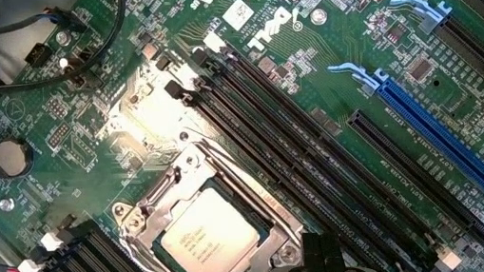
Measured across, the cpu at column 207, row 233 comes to 4.1 cm.
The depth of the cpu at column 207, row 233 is 18.9 cm.
